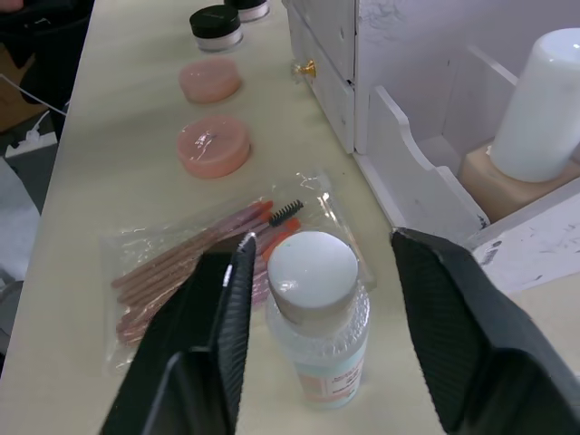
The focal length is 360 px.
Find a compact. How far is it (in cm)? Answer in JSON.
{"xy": [216, 29], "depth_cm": 34.6}
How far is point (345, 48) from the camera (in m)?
0.189
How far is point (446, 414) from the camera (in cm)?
7.0
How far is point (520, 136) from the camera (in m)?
0.123
